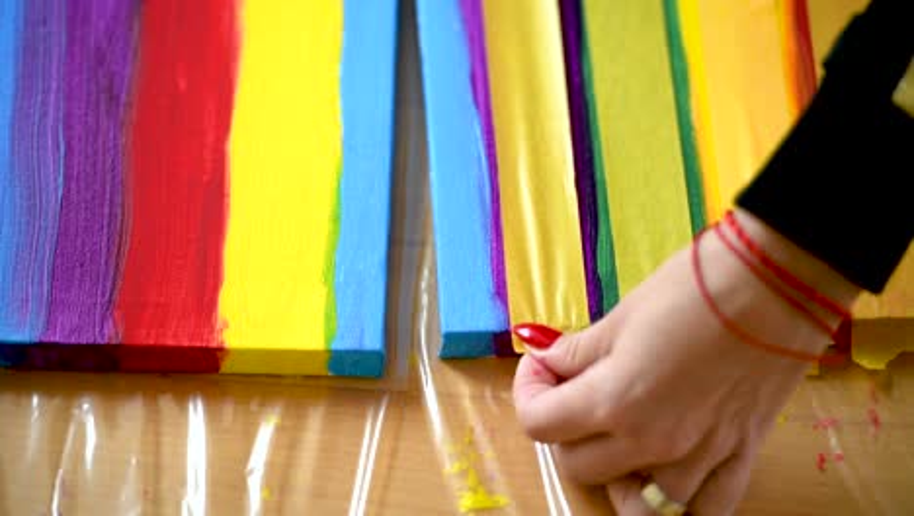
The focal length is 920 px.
From the lens, the red string bracelet at x=731, y=323 is about 342 mm away.
